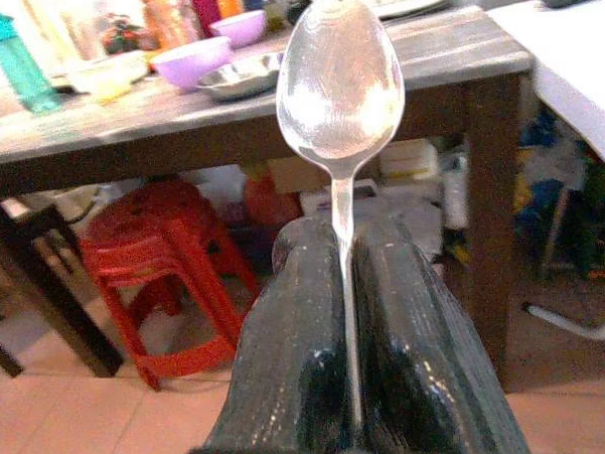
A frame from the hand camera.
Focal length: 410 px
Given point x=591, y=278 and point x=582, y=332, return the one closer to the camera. point x=582, y=332
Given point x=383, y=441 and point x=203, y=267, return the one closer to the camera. point x=383, y=441
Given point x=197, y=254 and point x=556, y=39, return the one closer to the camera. point x=556, y=39
